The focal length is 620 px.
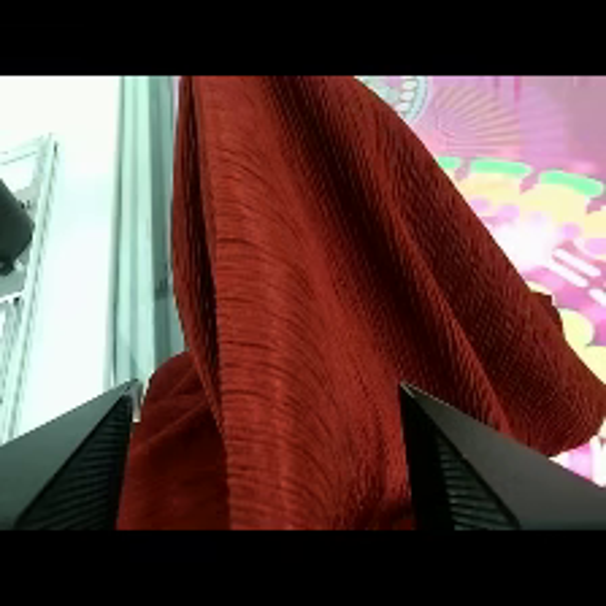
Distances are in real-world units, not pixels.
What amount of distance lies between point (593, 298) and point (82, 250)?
1.547 ft

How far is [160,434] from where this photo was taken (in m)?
0.417

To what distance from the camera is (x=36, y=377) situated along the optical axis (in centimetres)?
54.5

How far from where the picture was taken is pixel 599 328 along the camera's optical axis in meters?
0.425

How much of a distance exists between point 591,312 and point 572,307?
0.50 inches

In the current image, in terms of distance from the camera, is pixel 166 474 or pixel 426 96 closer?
pixel 166 474

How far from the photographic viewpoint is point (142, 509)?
0.391m

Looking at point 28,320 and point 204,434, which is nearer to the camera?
point 204,434

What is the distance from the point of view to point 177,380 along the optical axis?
0.458 meters

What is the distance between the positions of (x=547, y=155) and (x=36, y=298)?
1.612 ft

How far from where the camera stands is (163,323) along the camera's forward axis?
1.790 feet

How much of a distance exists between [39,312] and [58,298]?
0.074 ft

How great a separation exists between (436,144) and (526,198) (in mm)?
122

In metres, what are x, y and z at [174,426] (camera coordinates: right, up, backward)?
(-0.059, -0.060, -0.417)

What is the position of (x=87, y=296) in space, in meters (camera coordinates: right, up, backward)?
(-0.168, 0.039, -0.595)

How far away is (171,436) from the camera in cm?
41.4

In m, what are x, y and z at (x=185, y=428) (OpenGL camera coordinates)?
(-0.052, -0.062, -0.415)

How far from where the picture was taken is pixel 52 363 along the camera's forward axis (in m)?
0.550

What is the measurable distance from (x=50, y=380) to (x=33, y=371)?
0.021 metres

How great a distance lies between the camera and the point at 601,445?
368 mm
